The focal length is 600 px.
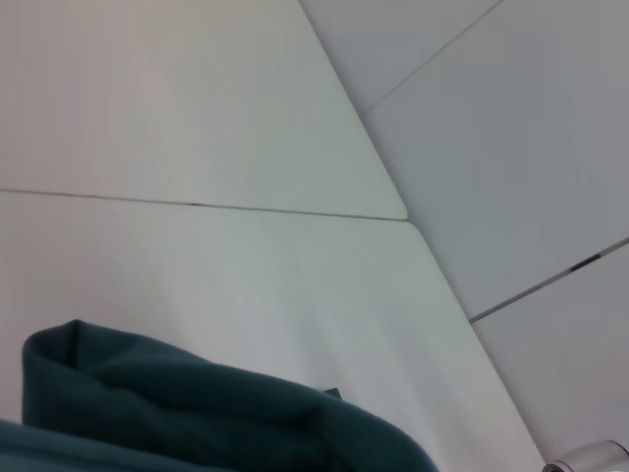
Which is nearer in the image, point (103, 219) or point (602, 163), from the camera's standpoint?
point (103, 219)

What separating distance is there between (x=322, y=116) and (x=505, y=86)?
258 millimetres

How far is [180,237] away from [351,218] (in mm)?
307

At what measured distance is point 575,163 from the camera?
0.791m

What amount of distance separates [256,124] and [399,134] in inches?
11.82

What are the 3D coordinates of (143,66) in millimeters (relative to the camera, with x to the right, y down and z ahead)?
(-174, -173, 618)

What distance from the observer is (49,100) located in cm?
49.6

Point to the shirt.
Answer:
(196,414)

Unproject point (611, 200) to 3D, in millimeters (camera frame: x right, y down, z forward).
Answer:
(373, -44, 768)

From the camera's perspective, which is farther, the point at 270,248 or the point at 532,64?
the point at 532,64

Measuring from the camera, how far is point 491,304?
863mm

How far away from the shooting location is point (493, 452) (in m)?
0.723

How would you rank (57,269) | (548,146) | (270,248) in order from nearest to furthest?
1. (57,269)
2. (270,248)
3. (548,146)

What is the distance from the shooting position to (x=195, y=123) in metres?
0.630

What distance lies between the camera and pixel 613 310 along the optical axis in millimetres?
768

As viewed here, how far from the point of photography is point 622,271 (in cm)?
76.1

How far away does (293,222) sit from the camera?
0.670 metres

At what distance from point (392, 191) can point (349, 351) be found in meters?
0.374
